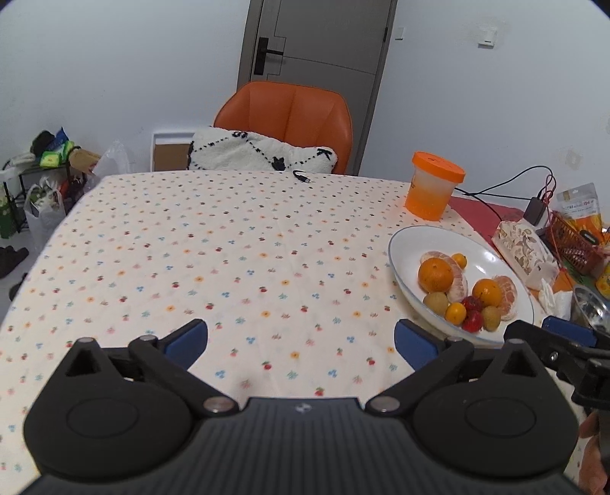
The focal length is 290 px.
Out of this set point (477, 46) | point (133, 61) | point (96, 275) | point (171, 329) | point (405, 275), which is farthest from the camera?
point (133, 61)

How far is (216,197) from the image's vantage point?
0.42m

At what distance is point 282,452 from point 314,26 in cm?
180.9

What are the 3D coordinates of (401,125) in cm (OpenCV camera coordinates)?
(55.0, -72.3, 140.4)

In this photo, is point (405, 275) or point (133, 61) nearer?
point (405, 275)

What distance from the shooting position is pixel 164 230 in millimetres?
328

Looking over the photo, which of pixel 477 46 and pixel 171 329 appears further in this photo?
pixel 477 46

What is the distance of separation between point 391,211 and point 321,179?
153 millimetres

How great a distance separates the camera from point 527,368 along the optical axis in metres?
0.07

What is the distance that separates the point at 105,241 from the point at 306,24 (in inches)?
63.99

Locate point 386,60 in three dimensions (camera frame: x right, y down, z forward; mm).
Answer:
(526, -1231, 1433)

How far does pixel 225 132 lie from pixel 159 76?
36.36 inches

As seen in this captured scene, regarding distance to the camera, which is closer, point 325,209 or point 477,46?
point 325,209

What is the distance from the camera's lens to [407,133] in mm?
1374

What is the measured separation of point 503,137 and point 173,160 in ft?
5.34

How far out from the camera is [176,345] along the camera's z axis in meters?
0.10

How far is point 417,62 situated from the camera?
117.8 cm

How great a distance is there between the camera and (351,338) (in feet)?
0.81

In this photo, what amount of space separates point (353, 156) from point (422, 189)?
1.50 meters

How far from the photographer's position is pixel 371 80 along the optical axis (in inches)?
60.22

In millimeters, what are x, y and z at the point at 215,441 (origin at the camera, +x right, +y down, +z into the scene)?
(-18, 37, 46)

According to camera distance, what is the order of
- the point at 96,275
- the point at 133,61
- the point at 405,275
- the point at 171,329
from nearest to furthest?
the point at 171,329, the point at 96,275, the point at 405,275, the point at 133,61

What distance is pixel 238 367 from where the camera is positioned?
204 mm
